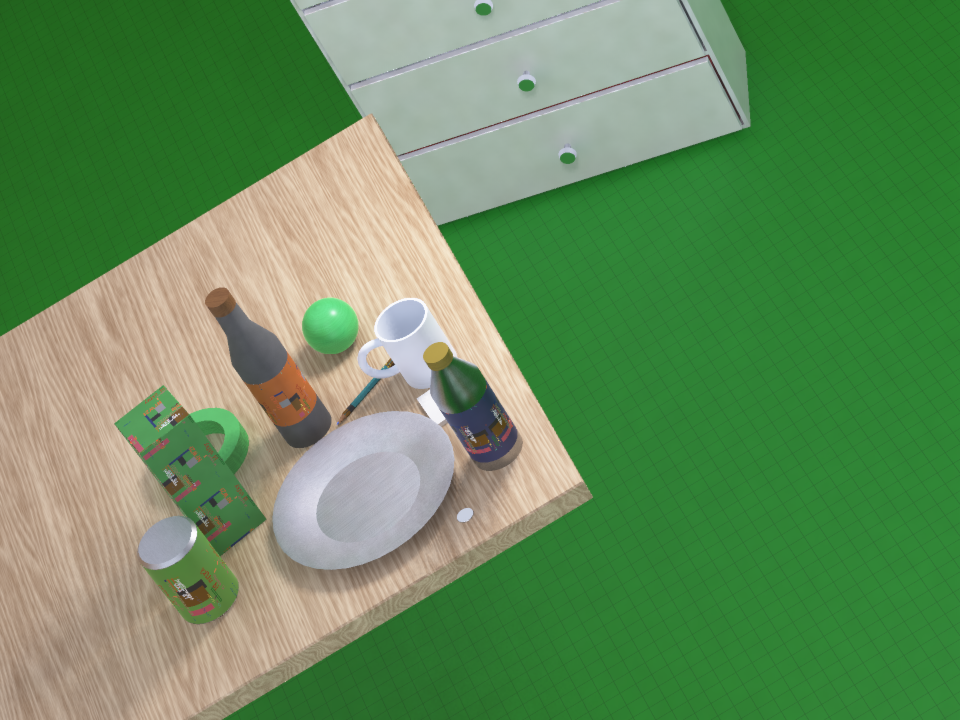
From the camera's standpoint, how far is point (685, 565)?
4.29 metres

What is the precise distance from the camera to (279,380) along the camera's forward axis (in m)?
3.58

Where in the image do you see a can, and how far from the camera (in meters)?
[188, 569], 3.463 meters

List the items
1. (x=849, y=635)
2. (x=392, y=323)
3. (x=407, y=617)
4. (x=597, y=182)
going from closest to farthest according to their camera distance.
(x=392, y=323) < (x=849, y=635) < (x=407, y=617) < (x=597, y=182)

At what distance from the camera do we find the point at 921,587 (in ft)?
13.44

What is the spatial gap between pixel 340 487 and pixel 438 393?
8.59 inches

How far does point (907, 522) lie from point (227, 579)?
3.527ft

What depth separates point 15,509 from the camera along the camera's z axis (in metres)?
3.79

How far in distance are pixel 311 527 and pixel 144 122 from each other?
2.09m

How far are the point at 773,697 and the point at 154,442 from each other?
101.4cm

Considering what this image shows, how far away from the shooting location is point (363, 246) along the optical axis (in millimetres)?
3850

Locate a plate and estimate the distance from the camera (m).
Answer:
[363,490], 3.556 m

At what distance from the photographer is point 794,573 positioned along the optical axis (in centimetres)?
420.1

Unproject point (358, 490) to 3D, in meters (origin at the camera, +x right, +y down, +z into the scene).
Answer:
(-0.137, 0.147, 3.559)

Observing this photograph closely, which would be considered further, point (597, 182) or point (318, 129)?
point (318, 129)

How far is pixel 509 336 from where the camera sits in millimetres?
4748

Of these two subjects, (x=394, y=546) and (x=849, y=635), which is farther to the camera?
(x=849, y=635)

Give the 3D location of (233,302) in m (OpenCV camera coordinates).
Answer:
(-0.274, -0.064, 3.523)

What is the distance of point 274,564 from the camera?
3543 millimetres
